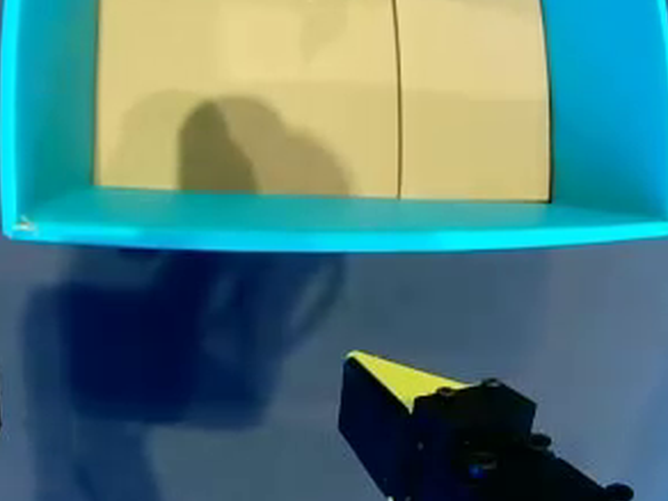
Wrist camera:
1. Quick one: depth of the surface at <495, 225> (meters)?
0.239 m.
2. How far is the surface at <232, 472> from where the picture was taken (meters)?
0.362 m.
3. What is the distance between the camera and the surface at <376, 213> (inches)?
10.3 in.
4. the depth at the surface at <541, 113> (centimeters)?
37.0 cm.
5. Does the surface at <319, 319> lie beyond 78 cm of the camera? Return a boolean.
False
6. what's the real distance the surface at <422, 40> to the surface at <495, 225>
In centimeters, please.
16.7 cm.
